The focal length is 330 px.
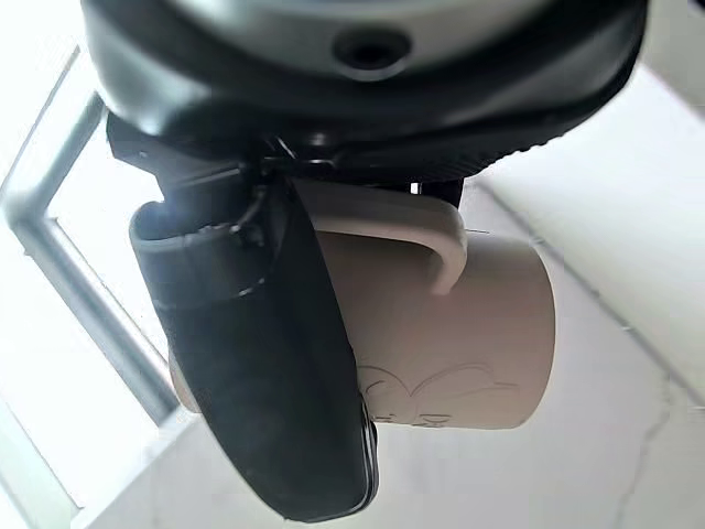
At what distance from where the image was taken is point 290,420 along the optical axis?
0.218 ft

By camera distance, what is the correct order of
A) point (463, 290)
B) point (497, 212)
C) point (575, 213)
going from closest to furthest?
point (463, 290), point (575, 213), point (497, 212)

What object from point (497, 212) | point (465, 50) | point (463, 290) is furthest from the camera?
point (497, 212)

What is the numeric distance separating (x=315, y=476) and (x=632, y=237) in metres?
0.414

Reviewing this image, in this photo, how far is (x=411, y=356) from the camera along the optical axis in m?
0.091

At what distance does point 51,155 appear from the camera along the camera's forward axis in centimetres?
117.5

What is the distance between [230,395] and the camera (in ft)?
0.208

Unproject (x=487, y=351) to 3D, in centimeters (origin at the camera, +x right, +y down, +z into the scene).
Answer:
(3.8, 2.1, 9.4)

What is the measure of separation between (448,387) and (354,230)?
5.3 centimetres

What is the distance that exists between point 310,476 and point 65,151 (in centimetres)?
157.3

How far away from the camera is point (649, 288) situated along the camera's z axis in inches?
15.81

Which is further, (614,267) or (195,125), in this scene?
(614,267)

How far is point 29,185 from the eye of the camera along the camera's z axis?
1.239 m

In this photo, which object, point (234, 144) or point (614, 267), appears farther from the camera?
point (614, 267)

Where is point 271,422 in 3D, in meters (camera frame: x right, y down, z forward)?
(-0.016, 0.030, 0.066)

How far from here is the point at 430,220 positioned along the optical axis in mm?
73

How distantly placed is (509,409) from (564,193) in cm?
38.5

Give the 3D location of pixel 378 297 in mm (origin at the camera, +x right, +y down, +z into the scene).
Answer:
(7, 6, 91)

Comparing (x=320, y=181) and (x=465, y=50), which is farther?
(x=320, y=181)

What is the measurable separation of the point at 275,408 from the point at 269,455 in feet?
0.040

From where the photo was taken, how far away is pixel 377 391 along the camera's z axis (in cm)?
9.1

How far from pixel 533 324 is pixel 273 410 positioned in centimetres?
7.6

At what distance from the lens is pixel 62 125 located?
1105 mm
